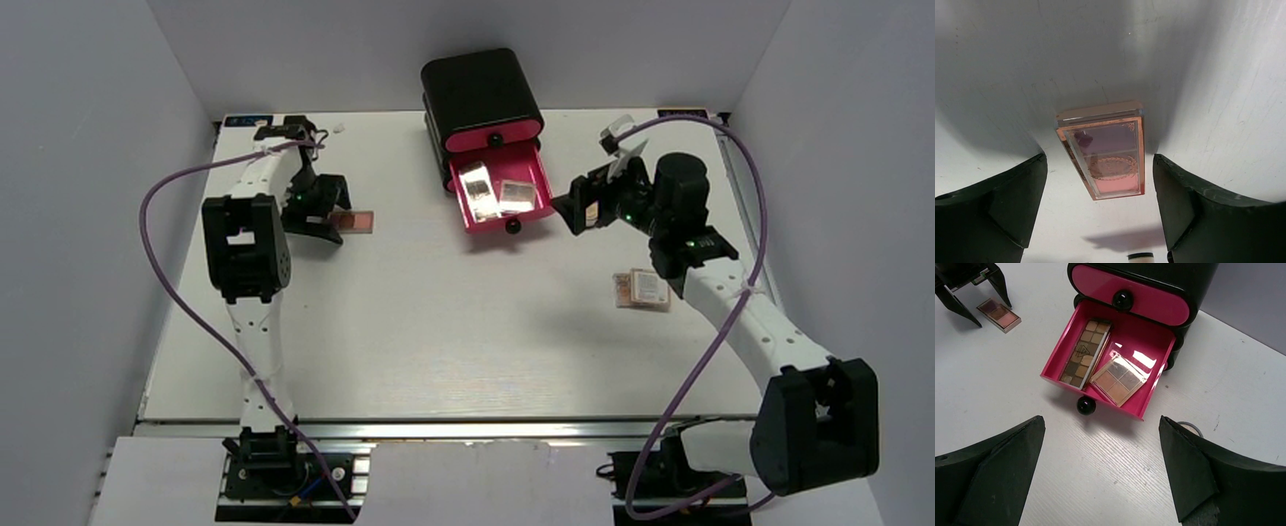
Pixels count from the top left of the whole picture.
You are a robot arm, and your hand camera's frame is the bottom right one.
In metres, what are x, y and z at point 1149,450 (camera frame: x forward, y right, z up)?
(0.358, 0.066, -0.089)

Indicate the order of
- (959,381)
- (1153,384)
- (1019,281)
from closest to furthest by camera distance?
(1153,384)
(959,381)
(1019,281)

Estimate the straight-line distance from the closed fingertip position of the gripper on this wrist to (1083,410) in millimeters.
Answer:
176

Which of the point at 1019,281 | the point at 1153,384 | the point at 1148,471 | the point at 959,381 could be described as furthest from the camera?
the point at 1019,281

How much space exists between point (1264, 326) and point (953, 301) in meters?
0.61

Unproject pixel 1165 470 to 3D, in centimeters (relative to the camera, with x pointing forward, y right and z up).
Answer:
(34.5, 8.9, -11.8)

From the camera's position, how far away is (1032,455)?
12.9cm

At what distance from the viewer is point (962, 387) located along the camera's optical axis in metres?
0.41

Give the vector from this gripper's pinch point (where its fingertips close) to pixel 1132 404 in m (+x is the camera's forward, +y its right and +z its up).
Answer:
(0.188, 0.040, 0.005)

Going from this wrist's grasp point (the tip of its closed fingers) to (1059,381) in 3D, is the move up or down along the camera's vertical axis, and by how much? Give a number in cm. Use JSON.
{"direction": "up", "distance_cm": 4.1}

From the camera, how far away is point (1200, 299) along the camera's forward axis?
278mm

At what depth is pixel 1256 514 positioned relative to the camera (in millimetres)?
58

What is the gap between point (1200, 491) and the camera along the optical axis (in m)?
0.09

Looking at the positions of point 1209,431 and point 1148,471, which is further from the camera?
point 1209,431

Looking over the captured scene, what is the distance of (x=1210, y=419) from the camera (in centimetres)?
38.1

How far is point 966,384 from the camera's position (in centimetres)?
41.4

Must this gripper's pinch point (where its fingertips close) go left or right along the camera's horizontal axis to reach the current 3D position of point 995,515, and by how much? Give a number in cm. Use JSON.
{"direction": "left", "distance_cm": 4.1}

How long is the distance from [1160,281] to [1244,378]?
0.896 feet

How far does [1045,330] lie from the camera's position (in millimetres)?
470

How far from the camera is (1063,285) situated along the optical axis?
0.53 meters

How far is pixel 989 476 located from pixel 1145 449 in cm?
30.2

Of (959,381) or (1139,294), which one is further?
(959,381)

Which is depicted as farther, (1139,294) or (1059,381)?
(1059,381)

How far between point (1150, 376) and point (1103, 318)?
12.8 cm

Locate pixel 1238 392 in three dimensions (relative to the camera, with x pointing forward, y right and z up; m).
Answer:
(0.404, 0.242, 0.010)

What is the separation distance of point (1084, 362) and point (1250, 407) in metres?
0.31

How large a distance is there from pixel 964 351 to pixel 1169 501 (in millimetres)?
486
